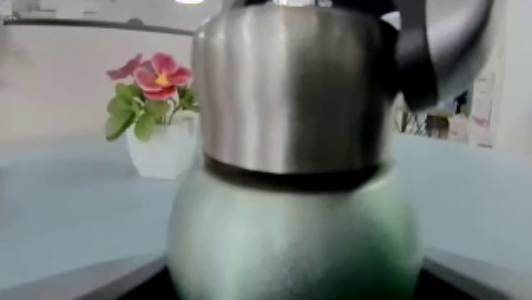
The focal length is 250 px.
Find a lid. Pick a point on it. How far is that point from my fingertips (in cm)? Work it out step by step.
Where the fingertips would meet: pixel (298, 245), depth ~ 11.0 cm
Lid: pixel (291, 91), depth ~ 6.5 cm
Forward = object depth - fingertip depth = 6.5 - 11.0 = -4.5 cm
Right of the fingertips ~ -0.5 cm
Down from the fingertips ~ -6.4 cm
Total distance = sqrt(forward**2 + right**2 + down**2) = sqrt((-4.5)**2 + (-0.5)**2 + (-6.4)**2) = 7.8 cm
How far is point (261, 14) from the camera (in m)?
0.061
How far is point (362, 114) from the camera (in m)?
0.070
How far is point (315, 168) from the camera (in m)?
0.071
